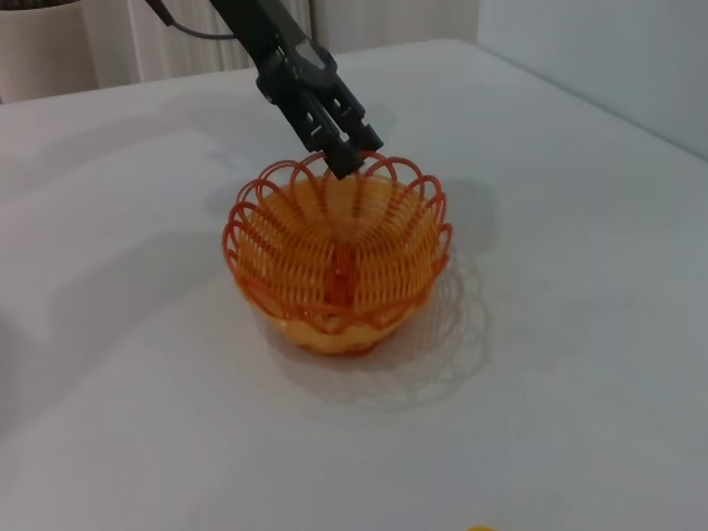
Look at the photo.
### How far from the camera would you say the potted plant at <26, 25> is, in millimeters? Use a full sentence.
The range from the camera to the potted plant at <26, 25> is 1644 millimeters.

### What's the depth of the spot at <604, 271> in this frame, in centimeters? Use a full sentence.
Looking through the camera, the spot at <604, 271> is about 44.6 centimeters away.

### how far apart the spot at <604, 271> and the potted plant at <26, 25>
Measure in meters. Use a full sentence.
The distance separating the spot at <604, 271> and the potted plant at <26, 25> is roughly 1.556 meters.

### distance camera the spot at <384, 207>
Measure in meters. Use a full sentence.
The range from the camera to the spot at <384, 207> is 0.459 meters.

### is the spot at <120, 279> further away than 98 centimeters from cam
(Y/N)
N

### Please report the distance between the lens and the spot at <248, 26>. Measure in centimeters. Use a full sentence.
The spot at <248, 26> sits 42.1 centimeters from the camera.

